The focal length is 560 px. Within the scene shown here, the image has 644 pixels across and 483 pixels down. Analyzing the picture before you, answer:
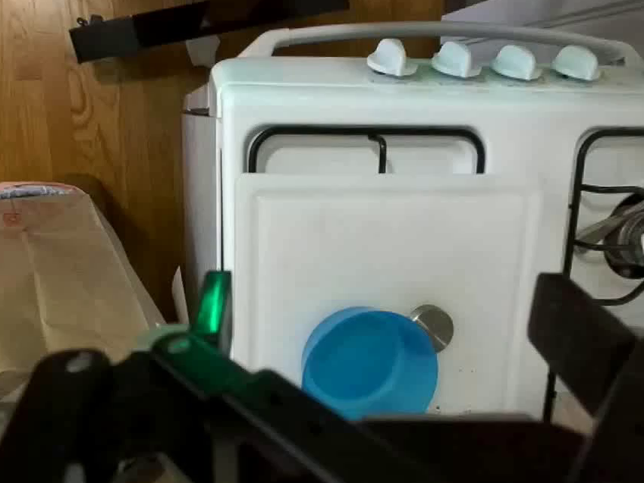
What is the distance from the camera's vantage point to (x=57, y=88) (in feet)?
4.163

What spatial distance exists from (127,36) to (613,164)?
3.319 ft

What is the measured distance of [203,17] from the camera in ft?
4.051

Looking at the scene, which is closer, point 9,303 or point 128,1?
point 9,303

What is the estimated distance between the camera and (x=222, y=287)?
0.465 feet

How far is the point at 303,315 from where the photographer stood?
0.488m

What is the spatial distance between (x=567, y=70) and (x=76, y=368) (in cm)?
62.9

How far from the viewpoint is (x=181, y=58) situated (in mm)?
1336

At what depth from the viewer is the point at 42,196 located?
818 mm

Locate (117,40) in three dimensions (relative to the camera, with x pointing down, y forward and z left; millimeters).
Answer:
(-447, 1195, 454)

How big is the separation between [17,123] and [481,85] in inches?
44.53

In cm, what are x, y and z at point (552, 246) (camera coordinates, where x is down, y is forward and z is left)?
(0.4, 59.6, -23.6)

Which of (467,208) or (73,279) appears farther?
(73,279)

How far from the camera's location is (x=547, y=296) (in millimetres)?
156

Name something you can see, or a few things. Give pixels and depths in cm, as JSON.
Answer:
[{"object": "paper bag", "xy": [20, 286], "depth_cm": 60.3}]

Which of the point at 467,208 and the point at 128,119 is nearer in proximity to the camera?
the point at 467,208

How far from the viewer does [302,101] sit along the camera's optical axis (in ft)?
1.621
